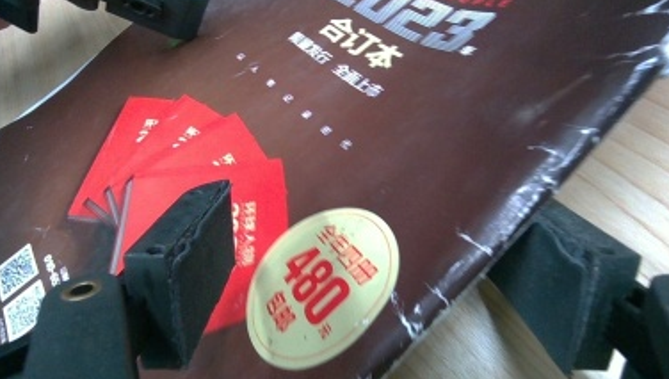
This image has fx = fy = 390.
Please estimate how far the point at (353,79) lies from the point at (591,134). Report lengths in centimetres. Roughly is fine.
~8 centimetres

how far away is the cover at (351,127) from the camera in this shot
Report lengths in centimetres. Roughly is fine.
~12 centimetres

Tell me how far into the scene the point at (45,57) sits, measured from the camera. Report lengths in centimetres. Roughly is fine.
~23 centimetres

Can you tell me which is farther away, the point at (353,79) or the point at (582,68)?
the point at (353,79)

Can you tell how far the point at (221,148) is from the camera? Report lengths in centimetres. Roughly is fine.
~13 centimetres

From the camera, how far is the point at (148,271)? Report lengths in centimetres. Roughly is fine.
~6 centimetres

